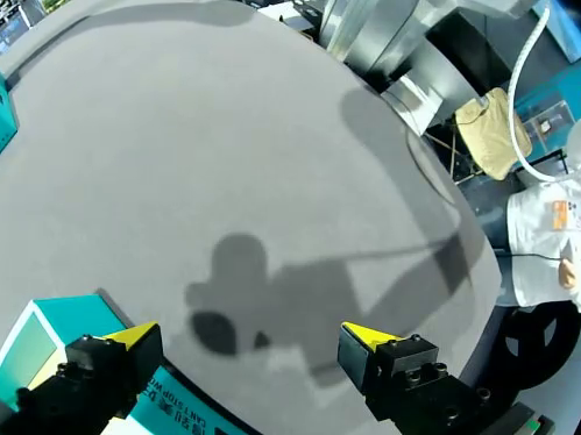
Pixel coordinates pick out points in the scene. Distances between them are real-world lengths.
Prompt: How far is pixel (x=198, y=349) to pixel (x=199, y=208)?
Response: Around 0.187 m

Prompt: Pixel (x=198, y=349) vs pixel (x=140, y=129): is the first one farther from the camera?
Response: No

Prompt: Could you tell me how far apart pixel (x=183, y=296) and pixel (x=174, y=256) really are?
Response: Around 0.053 m

